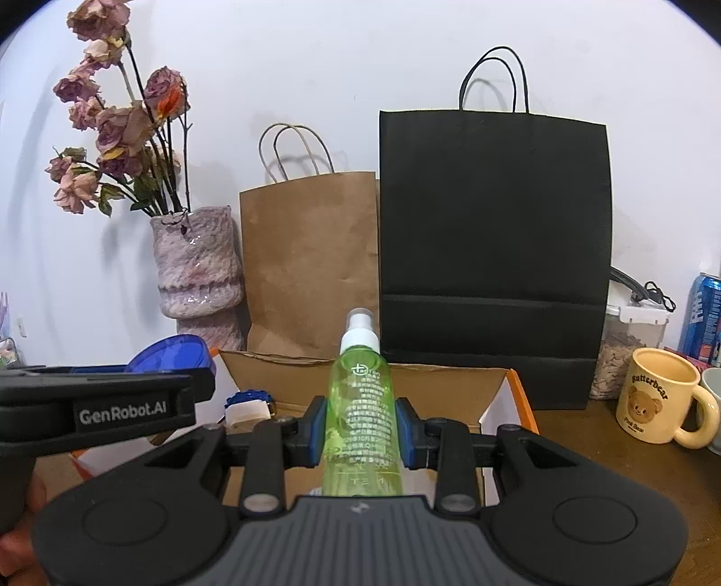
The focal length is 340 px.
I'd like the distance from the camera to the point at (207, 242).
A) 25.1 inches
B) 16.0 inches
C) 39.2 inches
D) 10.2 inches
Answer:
B
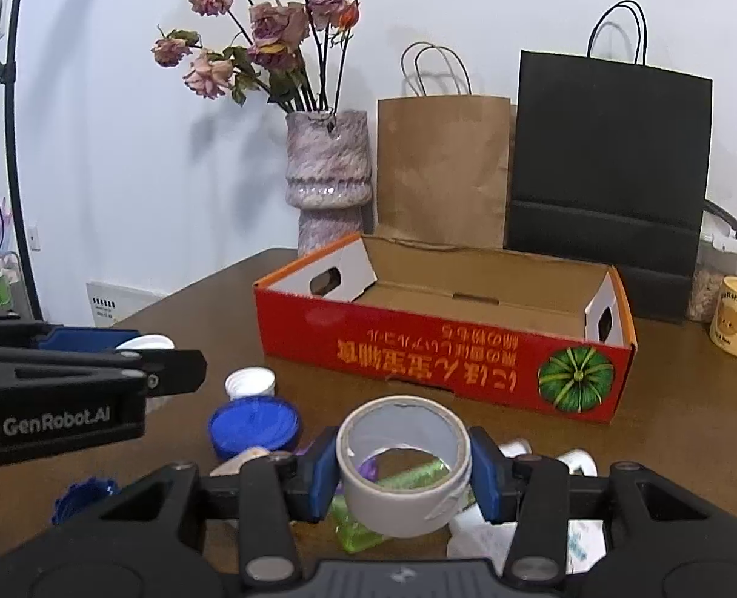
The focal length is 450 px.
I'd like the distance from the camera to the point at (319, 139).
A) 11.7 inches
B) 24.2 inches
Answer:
B
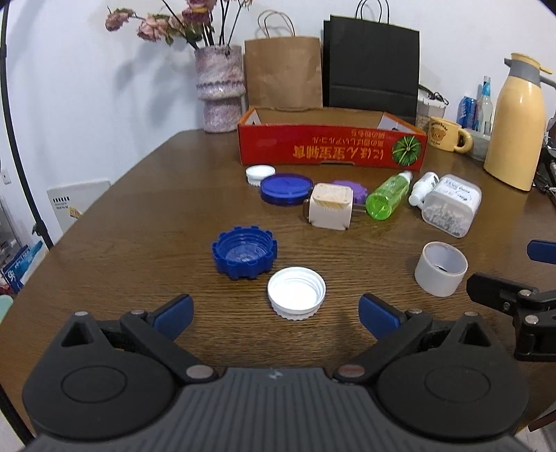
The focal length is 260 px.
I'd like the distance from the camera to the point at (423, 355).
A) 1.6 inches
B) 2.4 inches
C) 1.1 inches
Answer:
B
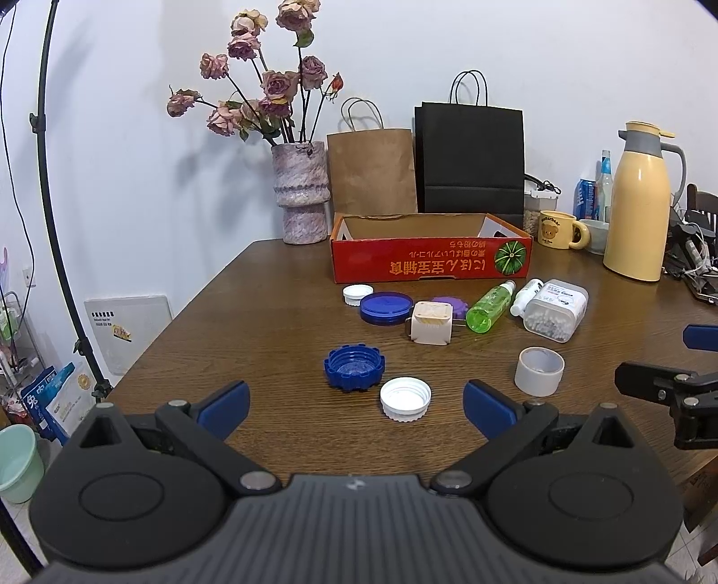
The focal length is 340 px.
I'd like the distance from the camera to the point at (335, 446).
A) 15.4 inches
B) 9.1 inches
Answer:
B
